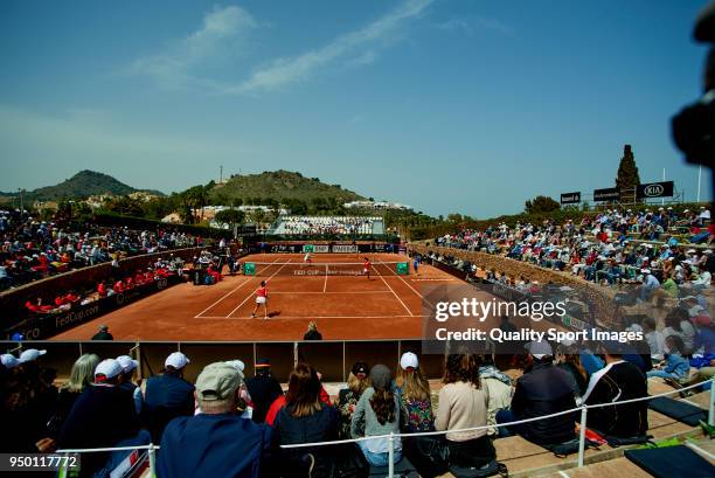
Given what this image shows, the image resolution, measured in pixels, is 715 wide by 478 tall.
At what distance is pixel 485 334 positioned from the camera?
13.7 metres

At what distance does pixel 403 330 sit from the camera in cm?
1978

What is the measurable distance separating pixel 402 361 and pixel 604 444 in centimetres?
331

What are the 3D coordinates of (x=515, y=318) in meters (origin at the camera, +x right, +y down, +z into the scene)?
(7.34, 3.68, 18.47)

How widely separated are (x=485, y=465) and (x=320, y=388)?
248cm

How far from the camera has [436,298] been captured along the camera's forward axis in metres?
27.5

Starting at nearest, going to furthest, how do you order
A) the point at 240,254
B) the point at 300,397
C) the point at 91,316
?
1. the point at 300,397
2. the point at 91,316
3. the point at 240,254

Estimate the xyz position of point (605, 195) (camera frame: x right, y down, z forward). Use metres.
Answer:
(26.38, -4.59, 42.34)

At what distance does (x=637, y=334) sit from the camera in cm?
1009

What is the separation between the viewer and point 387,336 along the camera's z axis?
18.7 m

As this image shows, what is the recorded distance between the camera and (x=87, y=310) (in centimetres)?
2153

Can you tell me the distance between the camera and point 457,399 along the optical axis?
525 centimetres

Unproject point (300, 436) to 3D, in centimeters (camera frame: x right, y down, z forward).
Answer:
(-65, 227, 457)

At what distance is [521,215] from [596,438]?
154ft

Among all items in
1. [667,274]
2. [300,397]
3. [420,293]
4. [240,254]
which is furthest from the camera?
[240,254]

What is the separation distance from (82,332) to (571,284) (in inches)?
1032

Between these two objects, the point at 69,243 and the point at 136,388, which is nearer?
the point at 136,388

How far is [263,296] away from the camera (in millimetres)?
21688

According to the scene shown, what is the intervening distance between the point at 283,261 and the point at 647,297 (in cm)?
3850

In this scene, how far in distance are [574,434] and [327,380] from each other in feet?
25.3

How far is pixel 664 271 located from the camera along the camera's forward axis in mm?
18375

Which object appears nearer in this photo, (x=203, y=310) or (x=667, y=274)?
(x=667, y=274)
